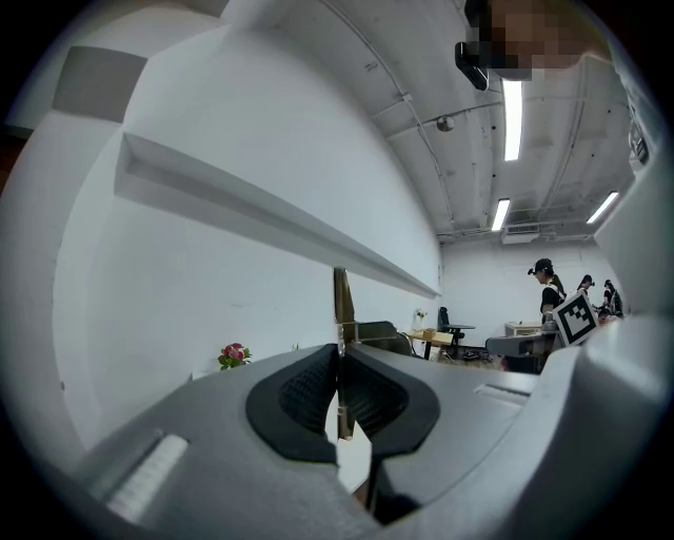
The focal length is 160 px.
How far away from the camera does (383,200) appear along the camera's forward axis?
1329mm

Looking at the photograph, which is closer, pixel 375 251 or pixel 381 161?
pixel 375 251

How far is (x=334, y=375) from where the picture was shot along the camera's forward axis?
0.097 m

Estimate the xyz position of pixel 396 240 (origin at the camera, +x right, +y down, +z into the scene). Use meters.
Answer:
(0.563, -0.259, 1.454)

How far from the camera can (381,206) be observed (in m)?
1.280

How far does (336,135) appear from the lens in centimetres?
88.6

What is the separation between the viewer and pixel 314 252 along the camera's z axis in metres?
0.919

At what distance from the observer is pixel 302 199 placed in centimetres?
66.1

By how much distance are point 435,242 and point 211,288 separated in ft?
14.263

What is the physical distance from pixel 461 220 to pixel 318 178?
158.24 inches

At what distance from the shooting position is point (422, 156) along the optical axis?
1.810 metres

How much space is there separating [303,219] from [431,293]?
3.701m

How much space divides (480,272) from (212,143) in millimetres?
5475

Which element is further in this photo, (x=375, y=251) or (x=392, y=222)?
(x=392, y=222)

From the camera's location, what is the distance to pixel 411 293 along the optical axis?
7.423ft

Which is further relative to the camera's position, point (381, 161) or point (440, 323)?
point (440, 323)

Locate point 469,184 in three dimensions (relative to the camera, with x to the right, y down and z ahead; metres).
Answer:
(2.321, -1.484, 2.133)

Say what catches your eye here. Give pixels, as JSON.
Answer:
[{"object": "blade", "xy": [342, 301]}]
